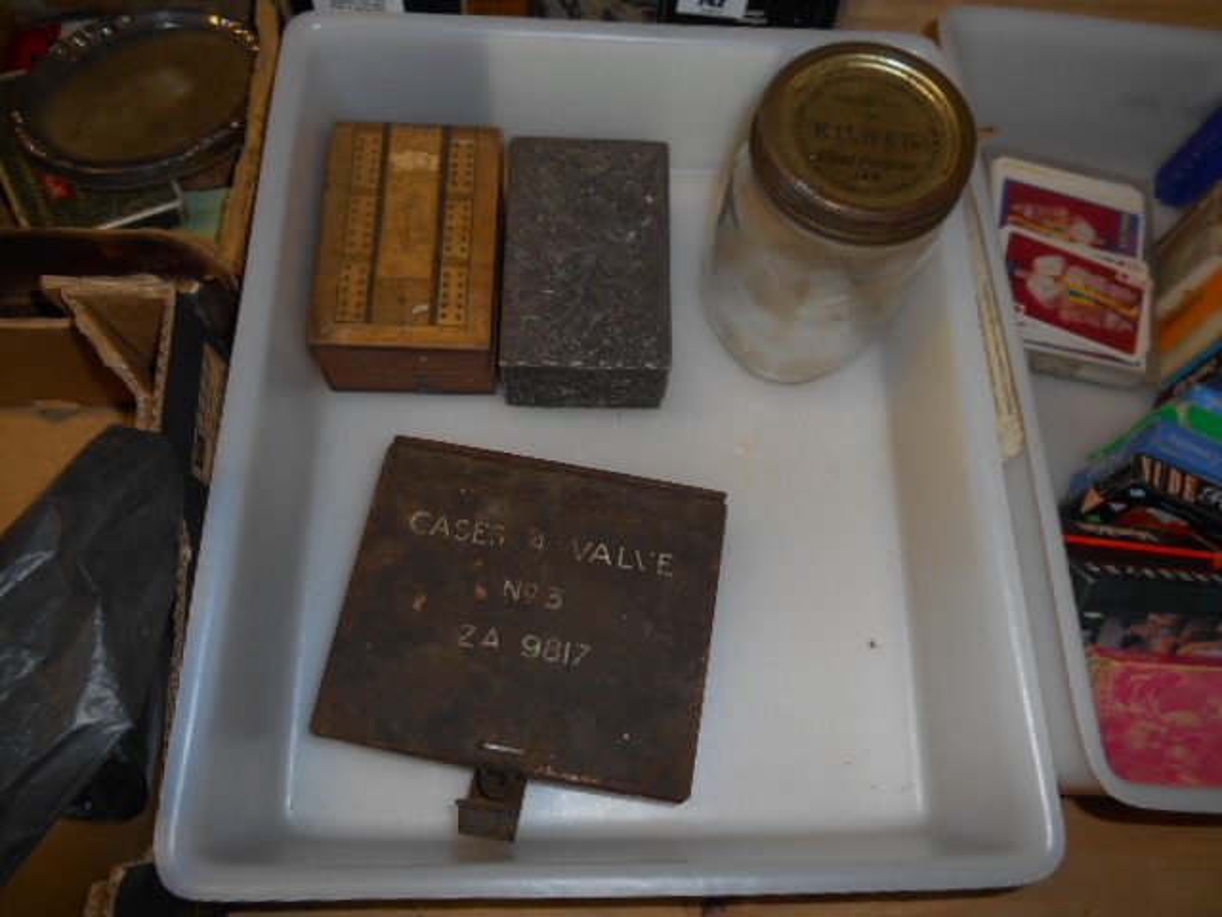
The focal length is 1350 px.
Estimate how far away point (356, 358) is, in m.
0.646
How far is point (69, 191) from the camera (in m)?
0.656
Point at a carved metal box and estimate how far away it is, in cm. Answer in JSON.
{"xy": [587, 274], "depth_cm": 65.3}
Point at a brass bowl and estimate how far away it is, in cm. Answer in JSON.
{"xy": [138, 98], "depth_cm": 67.8}
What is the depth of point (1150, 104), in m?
0.758
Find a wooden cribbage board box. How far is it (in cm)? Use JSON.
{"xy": [409, 258], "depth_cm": 65.0}
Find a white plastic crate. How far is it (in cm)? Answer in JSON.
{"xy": [806, 558], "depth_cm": 65.7}
